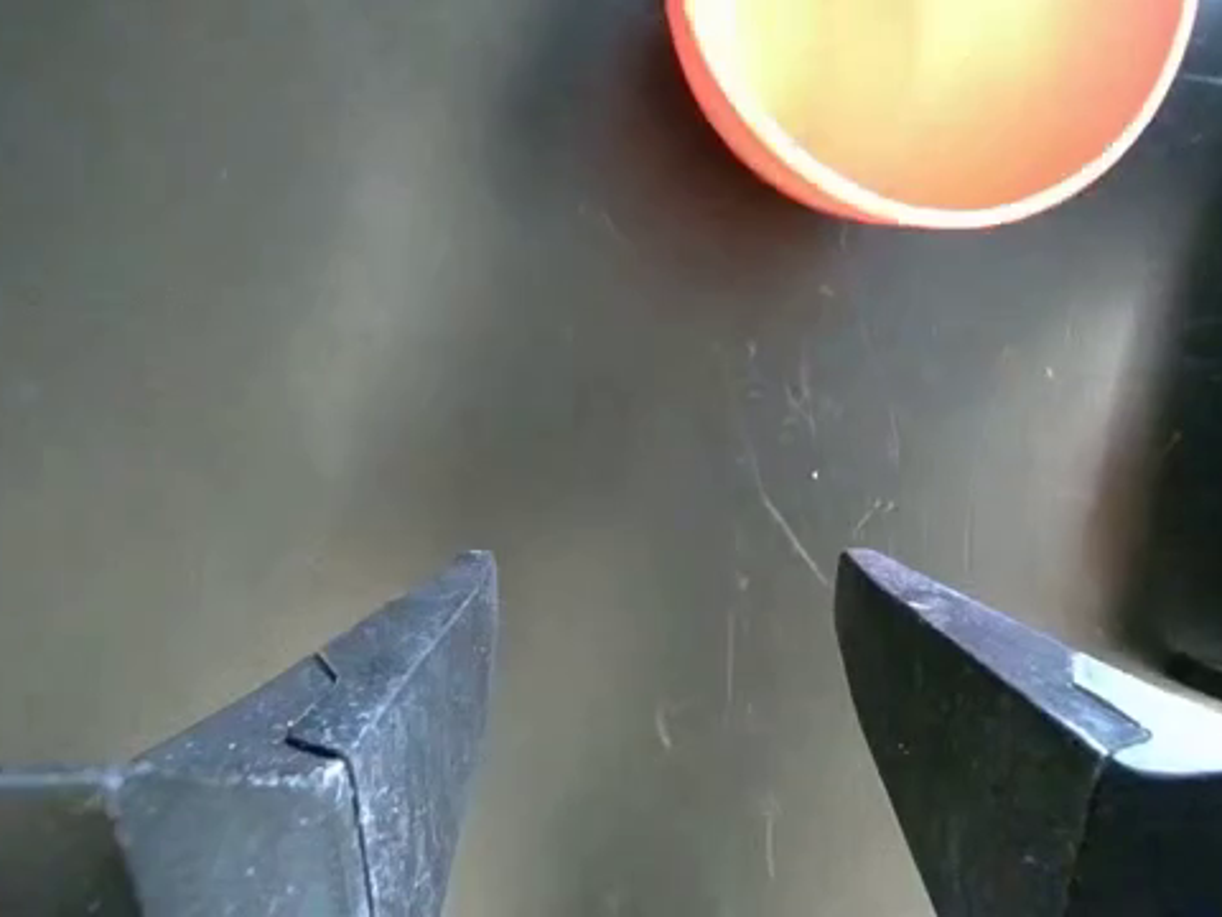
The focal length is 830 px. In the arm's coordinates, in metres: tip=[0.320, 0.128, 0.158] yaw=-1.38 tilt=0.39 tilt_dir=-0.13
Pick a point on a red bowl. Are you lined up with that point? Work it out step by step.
Red bowl: at (935, 92)
Going straight down, the gripper lands at: (576, 523)
Gap right in the image ≈ 0.118 m
Gap up in the image ≈ 0.143 m
Image right, in the arm's axes = (cos(yaw), sin(yaw)) = (cos(-1.38), sin(-1.38)) = (0.190, -0.982)
Image up, in the arm's axes = (-sin(yaw), cos(yaw)) = (0.982, 0.190)
Move = gap right × image right + gap up × image up = 0.118 × (0.190, -0.982) + 0.143 × (0.982, 0.190) = (0.163, -0.089) m
New position = tip + move = (0.320, 0.128) + (0.163, -0.089) = (0.483, 0.039) m
Distance to move = √(0.163² + (-0.089)²) = 0.186 m
Lined up (within 0.02 m)? 0.186 ≥ 0.02, so no
